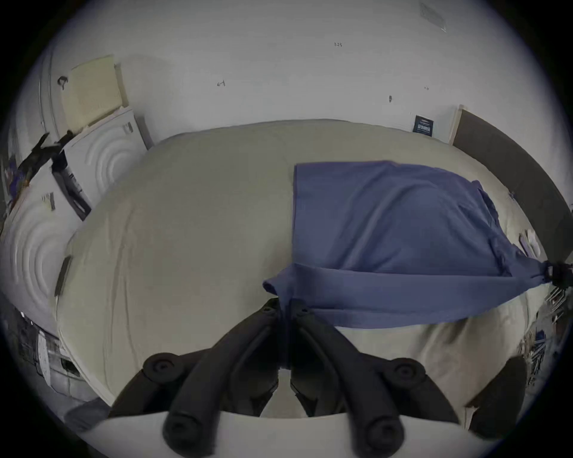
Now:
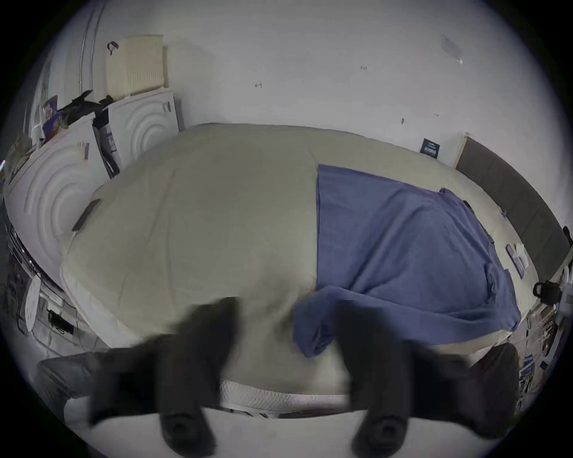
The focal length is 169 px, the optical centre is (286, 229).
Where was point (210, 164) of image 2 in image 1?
[165, 199]
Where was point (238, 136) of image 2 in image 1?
[202, 148]
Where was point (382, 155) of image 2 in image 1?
[374, 144]
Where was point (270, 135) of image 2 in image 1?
[238, 140]
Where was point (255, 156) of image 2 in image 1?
[216, 178]
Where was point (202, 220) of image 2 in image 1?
[155, 294]
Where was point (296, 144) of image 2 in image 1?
[268, 147]
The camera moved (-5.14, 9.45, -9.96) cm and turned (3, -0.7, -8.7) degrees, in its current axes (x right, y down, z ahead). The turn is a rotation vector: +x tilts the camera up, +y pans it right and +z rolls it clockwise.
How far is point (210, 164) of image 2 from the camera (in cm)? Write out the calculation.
In image 1: (165, 199)
Lens distortion: too large to triangulate
Depth ~ 44.8 cm
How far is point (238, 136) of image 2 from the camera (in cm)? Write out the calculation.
In image 1: (202, 148)
Lens distortion: too large to triangulate
Depth ~ 67.5 cm
